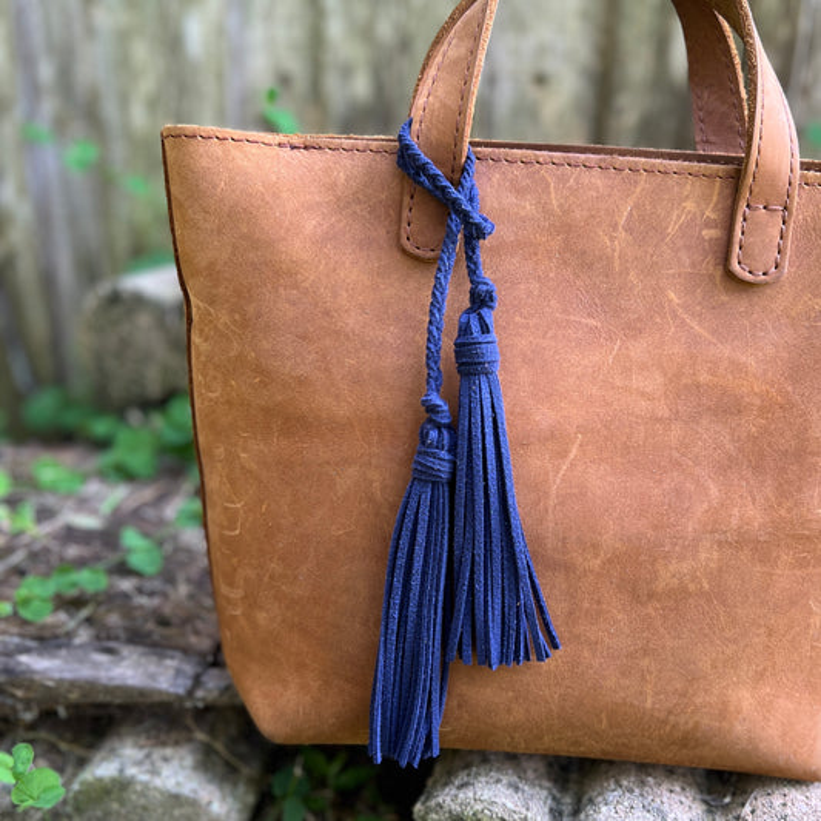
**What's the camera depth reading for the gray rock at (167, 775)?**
456 millimeters.

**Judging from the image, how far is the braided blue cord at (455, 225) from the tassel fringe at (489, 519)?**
102 millimeters.

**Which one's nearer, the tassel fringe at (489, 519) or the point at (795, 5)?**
The tassel fringe at (489, 519).

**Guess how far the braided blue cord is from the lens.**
391 millimeters.

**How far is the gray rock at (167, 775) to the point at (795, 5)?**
545 millimeters.

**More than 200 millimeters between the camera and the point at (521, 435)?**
Yes.

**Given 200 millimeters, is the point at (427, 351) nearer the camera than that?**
No.

